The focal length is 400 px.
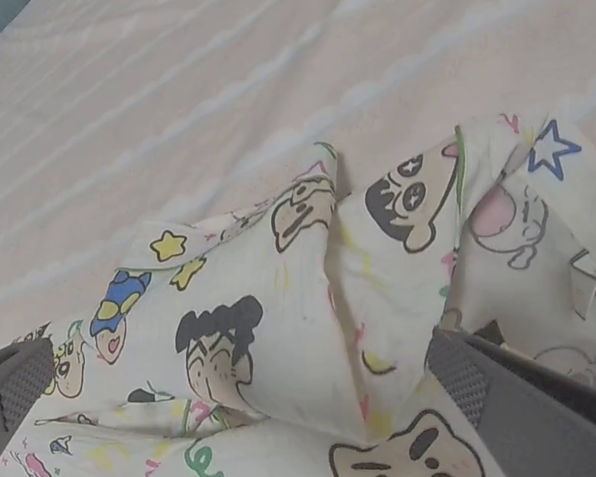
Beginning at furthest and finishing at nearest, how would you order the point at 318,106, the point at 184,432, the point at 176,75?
the point at 176,75 → the point at 318,106 → the point at 184,432

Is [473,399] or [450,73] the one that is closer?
[473,399]

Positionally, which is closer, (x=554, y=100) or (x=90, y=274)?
(x=554, y=100)

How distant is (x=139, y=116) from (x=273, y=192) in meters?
0.184

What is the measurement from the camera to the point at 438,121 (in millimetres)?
197

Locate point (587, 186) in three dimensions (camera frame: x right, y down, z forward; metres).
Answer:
(0.120, -0.015, 0.147)

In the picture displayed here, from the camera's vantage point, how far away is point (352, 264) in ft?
0.510

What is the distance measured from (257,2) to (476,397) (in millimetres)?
340

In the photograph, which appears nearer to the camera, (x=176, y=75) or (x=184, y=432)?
(x=184, y=432)

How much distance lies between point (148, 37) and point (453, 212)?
39.7 centimetres

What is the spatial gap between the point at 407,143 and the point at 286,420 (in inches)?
5.58

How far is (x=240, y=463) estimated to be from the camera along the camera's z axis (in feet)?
0.480

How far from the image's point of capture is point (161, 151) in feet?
0.973

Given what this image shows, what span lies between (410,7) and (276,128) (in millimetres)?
120

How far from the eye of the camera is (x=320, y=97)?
0.239 metres

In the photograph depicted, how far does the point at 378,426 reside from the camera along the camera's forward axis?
136mm

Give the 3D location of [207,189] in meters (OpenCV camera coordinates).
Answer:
(-0.060, -0.031, 0.258)

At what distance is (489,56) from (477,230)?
0.100 meters

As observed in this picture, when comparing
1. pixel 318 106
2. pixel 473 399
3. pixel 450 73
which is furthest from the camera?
pixel 318 106

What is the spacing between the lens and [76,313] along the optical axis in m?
0.267

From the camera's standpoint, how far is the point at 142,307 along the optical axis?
195 millimetres

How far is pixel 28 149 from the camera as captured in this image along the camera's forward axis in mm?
431

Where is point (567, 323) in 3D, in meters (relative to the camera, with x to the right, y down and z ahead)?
(0.105, 0.037, 0.145)
